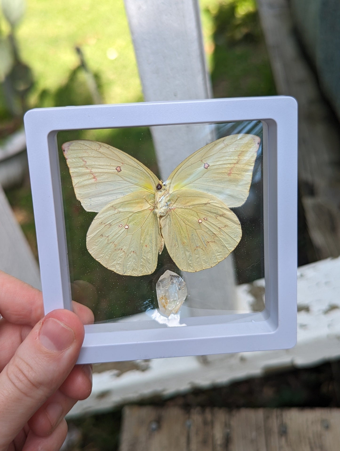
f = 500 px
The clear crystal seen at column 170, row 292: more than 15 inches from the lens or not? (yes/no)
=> no
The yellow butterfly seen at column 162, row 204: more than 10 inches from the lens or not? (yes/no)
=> no
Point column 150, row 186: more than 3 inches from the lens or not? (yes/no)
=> yes
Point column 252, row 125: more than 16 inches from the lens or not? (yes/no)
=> no
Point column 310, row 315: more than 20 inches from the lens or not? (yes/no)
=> no
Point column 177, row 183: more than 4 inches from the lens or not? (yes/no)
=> yes
